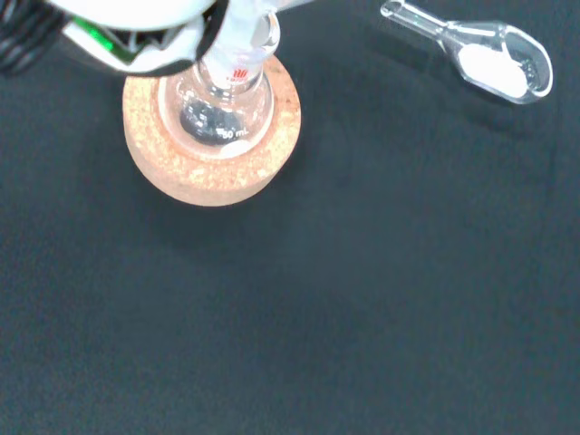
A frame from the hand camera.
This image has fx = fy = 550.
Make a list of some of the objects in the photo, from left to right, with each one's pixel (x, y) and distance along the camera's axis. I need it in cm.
glass round-bottom flask: [220, 108]; 22.4 cm
white powder: [490, 67]; 31.7 cm
glass weighing funnel: [499, 58]; 31.8 cm

